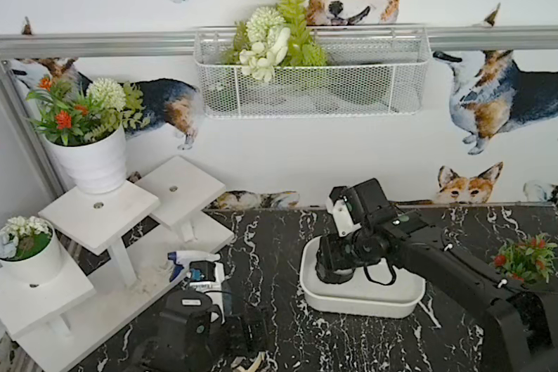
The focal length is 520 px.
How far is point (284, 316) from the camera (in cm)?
106.1
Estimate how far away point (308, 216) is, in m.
1.233
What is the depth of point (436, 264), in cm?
69.0
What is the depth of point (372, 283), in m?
0.887
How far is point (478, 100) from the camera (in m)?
1.081
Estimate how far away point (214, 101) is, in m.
0.904
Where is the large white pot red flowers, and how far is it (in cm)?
(84, 129), 86.1 cm
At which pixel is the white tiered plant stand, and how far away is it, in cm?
(127, 238), 119.2 cm
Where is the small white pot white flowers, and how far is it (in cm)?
(27, 248), 85.9 cm
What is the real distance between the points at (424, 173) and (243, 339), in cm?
67.5
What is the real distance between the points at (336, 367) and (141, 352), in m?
0.426
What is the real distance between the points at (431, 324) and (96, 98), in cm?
74.3
